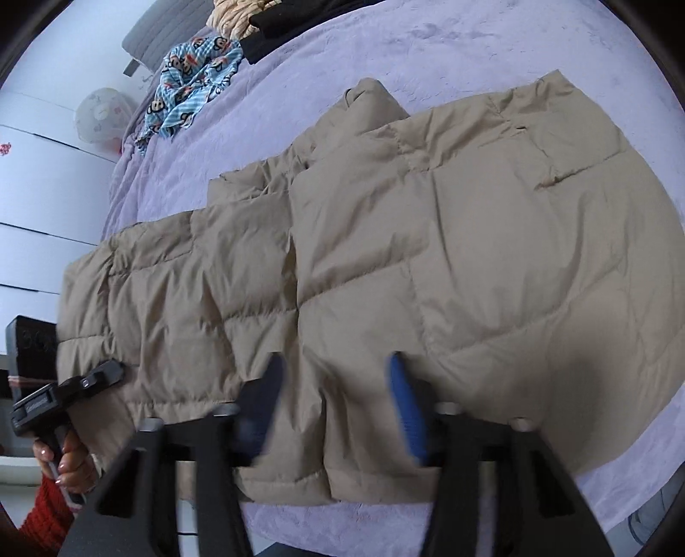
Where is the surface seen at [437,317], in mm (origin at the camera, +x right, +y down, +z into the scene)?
(53, 13, 129)

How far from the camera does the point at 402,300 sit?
0.460 ft

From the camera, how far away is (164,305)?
0.617 ft

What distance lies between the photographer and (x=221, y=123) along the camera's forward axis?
16.55 inches

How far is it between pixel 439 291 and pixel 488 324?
0.031 meters

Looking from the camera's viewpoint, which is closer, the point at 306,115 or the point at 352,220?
the point at 352,220

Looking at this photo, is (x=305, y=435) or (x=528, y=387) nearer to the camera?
(x=528, y=387)

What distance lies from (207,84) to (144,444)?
2.563ft

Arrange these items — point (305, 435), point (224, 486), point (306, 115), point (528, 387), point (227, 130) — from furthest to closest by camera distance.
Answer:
1. point (227, 130)
2. point (306, 115)
3. point (305, 435)
4. point (528, 387)
5. point (224, 486)

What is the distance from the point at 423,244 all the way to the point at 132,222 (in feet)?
2.565

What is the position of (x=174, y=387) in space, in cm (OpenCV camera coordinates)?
(-13.0, 7.6, 17.4)

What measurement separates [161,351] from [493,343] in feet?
0.753

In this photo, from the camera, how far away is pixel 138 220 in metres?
0.562

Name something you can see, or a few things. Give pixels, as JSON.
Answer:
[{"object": "red sleeve", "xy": [43, 510]}, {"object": "lilac bedspread", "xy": [428, 56]}, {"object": "blue patterned cloth", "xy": [192, 72]}, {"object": "black garment", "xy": [291, 21]}]

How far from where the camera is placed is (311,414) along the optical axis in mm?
146

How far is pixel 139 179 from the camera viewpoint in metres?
0.606

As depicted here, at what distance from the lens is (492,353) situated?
0.108 m

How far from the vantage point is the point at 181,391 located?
174 millimetres
